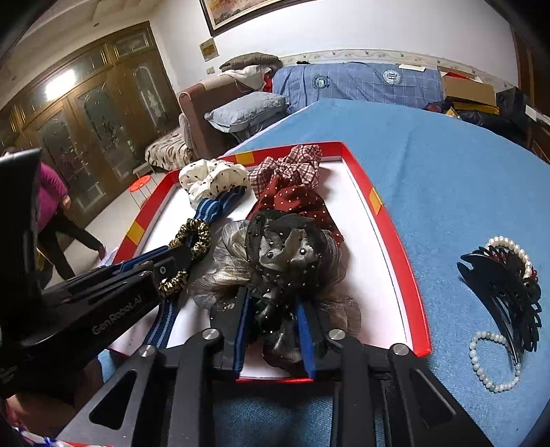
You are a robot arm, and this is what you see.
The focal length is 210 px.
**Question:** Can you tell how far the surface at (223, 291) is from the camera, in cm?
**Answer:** 12.1 cm

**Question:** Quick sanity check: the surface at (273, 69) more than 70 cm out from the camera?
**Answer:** yes

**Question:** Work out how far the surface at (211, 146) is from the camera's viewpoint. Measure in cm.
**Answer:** 169.3 cm

